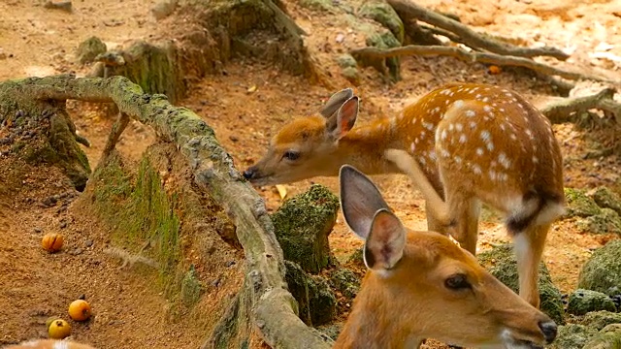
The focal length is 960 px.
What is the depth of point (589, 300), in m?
6.06
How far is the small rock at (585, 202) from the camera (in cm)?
885.5
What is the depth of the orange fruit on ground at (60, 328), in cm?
535.5
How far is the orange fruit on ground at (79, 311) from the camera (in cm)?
550.0
